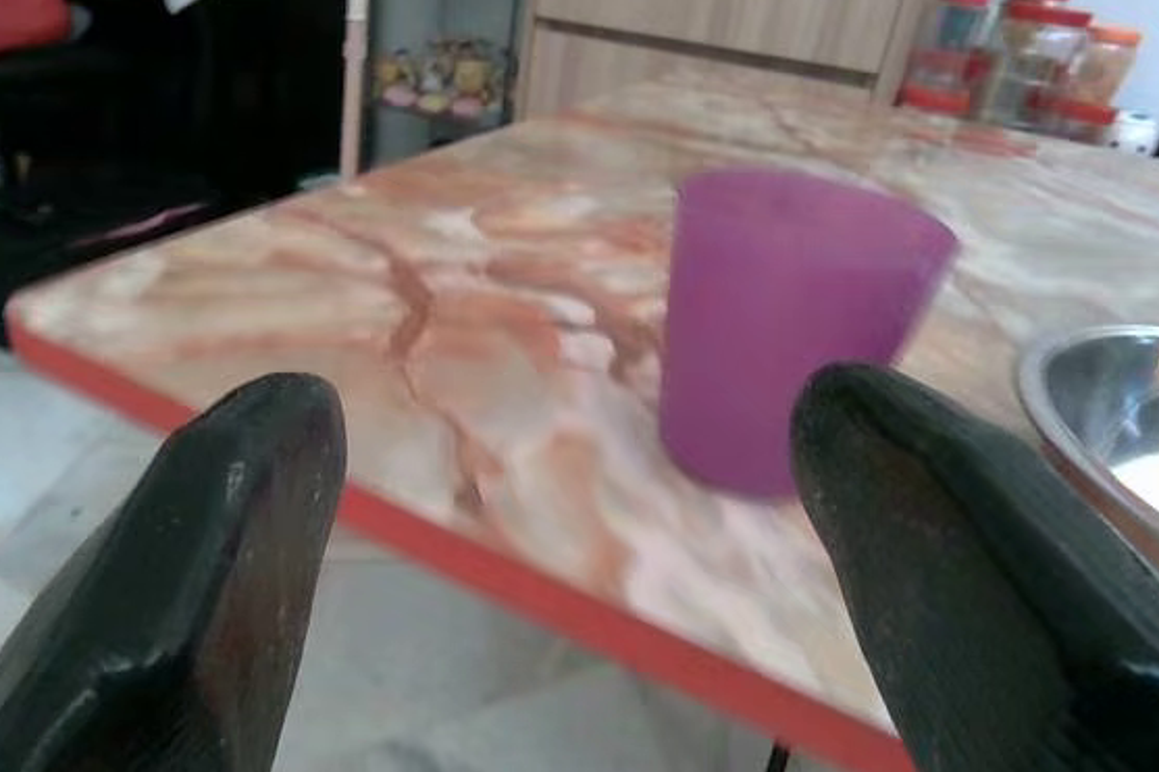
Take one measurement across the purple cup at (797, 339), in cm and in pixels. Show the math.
True size ≈ 5.9 cm
Opposite edges: (667, 313), (893, 358)
Apparent size = √((893 - 667)² + (358 - 313)²) = 230 px
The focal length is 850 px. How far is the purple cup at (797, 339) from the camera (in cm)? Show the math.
Distance from the camera = focal length × true size / apparent size = 850 × 5.9 / 230 = 21.8 cm
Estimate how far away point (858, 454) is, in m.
0.086
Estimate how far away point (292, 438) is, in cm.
8.2
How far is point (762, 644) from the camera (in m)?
0.196
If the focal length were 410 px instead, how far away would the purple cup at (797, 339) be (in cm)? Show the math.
Distance from the camera = focal length × true size / apparent size = 410 × 5.9 / 230 = 10.5 cm
